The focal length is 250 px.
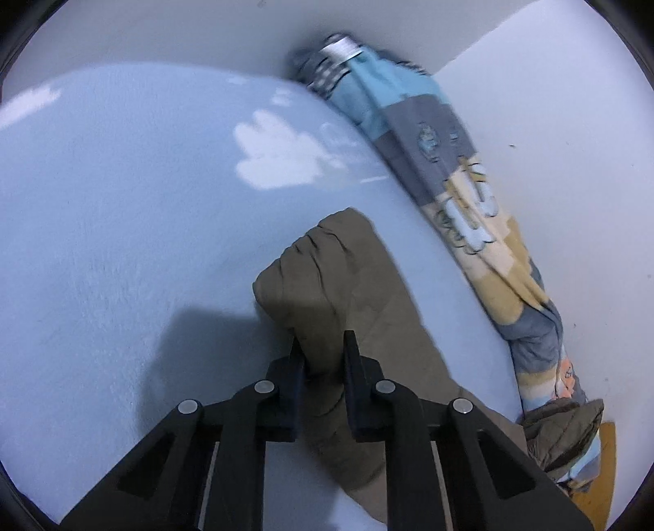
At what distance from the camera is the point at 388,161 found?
0.37 metres

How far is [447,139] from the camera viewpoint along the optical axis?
0.34 meters

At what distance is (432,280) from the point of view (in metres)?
0.30

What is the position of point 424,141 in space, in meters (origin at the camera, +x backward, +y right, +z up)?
(-0.313, 0.146, 0.194)

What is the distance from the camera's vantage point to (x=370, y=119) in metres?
0.34

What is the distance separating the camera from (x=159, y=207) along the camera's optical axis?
124 mm

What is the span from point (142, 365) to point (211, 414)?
6.0 centimetres

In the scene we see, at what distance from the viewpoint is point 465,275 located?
38.5 centimetres

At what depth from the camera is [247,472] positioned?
0.128 ft

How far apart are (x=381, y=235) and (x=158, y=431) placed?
0.26 meters

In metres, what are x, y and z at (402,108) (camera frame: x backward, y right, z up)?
(-0.301, 0.114, 0.242)

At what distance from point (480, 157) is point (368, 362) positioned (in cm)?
86.8

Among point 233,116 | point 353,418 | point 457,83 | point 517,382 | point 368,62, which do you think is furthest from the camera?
point 457,83

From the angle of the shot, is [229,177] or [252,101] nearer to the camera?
[229,177]

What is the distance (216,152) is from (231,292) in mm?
115

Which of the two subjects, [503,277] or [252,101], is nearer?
[252,101]

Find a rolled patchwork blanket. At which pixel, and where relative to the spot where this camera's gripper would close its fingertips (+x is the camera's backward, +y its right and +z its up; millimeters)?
(450, 163), offset (-201, 195, 206)

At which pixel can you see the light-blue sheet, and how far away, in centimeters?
(123,204), 10.8 centimeters

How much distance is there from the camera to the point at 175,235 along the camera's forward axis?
126 millimetres
